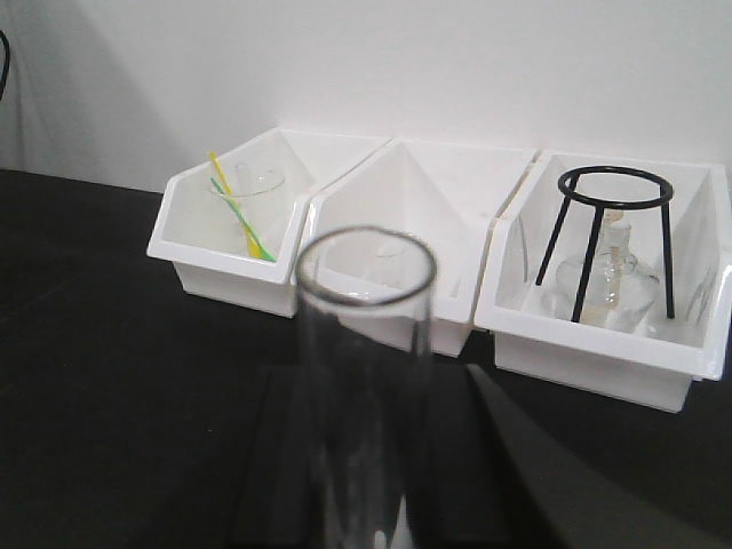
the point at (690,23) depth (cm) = 47.4
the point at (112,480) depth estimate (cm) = 37.4
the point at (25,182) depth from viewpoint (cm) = 91.5
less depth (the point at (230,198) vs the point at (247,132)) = point at (230,198)
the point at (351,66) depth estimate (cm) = 61.9
